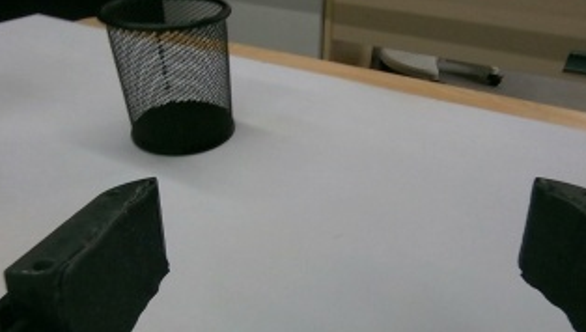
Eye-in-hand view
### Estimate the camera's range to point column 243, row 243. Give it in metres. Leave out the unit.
0.230

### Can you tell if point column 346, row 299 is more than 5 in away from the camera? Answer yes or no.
yes

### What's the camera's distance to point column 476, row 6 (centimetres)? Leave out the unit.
125.3

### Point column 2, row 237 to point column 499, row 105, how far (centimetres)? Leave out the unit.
45.5

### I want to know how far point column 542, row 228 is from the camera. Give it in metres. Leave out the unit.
0.089

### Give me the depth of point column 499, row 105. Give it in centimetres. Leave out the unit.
43.9

